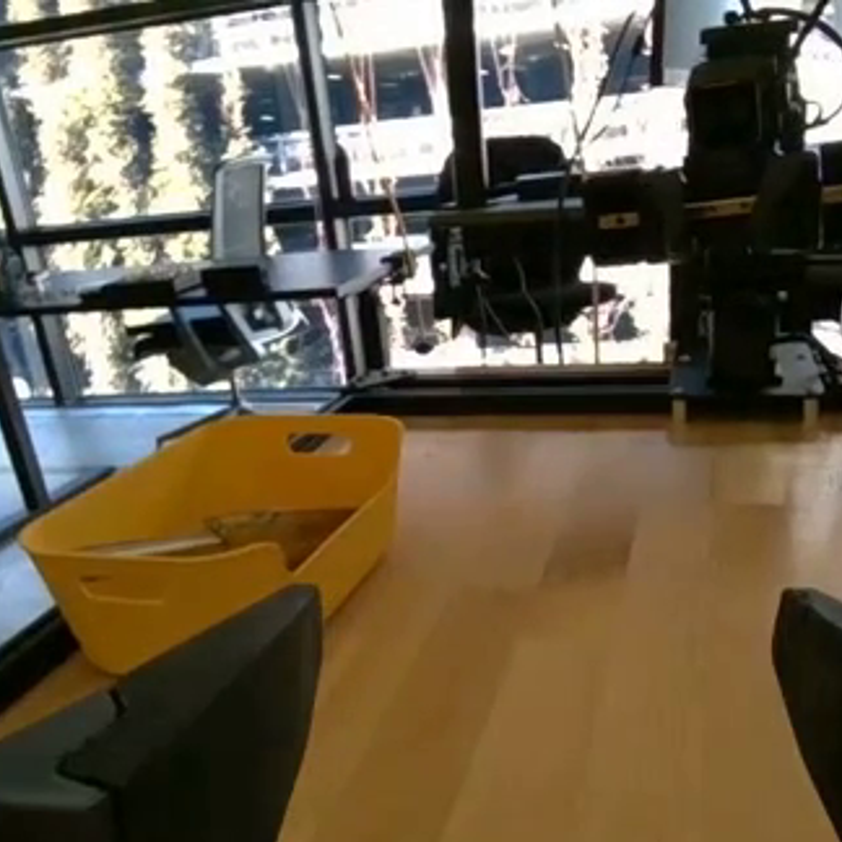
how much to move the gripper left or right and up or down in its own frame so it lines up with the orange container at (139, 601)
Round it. Shift 17 cm left and 14 cm down.
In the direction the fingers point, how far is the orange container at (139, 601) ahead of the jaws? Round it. Approximately 27 cm.
